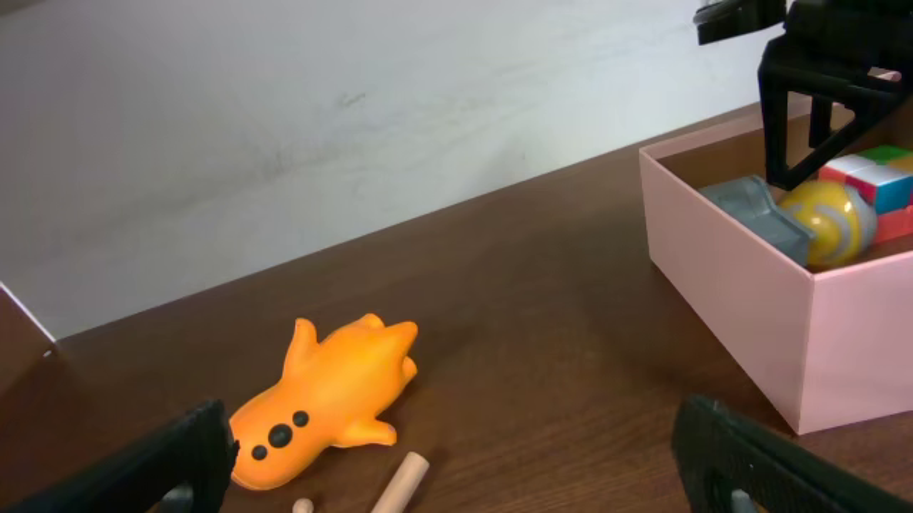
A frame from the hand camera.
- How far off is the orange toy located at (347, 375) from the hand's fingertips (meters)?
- About 0.231 m.
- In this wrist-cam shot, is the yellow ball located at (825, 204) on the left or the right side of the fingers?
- Right.
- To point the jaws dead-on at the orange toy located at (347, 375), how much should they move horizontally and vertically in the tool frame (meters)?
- Left: 0.073 m; down: 0.135 m.
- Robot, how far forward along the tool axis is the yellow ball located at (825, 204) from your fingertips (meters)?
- About 0.216 m.
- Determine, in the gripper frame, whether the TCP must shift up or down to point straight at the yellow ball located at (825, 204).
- Down.
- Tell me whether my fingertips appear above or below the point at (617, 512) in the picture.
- Above.
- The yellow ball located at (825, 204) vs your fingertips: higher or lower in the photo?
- Higher.
